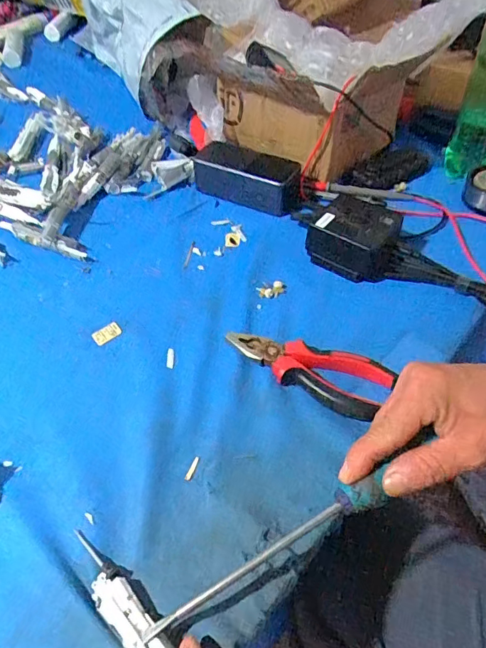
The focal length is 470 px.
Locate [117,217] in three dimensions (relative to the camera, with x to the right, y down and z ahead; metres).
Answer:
(-0.153, -0.130, 0.577)

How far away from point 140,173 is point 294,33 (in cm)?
30.3

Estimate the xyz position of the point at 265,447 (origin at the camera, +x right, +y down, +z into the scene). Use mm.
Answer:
(18, 98, 375)

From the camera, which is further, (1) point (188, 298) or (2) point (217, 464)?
(1) point (188, 298)

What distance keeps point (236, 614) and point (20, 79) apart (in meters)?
1.03

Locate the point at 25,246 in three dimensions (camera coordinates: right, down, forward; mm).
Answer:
(-252, -89, 549)

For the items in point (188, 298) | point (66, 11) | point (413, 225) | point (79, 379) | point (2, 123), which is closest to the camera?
point (79, 379)

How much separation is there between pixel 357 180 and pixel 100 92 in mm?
536

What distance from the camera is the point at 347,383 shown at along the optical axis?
1.359 ft

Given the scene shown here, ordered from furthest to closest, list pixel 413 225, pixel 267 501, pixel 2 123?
pixel 2 123, pixel 413 225, pixel 267 501

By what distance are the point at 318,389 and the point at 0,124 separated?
671mm

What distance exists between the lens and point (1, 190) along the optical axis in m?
0.58

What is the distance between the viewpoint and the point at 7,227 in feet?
1.83

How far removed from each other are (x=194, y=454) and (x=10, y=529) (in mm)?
138

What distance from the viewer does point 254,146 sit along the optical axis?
25.38 inches

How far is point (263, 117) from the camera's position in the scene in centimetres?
60.4

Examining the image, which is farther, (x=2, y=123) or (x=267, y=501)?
(x=2, y=123)

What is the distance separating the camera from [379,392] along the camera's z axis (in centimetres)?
40.7

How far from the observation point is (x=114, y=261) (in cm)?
52.7

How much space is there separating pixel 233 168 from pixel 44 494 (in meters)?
0.40

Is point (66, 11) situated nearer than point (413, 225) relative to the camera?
No

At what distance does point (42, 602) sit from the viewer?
301 mm

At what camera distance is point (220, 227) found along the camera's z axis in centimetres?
56.3
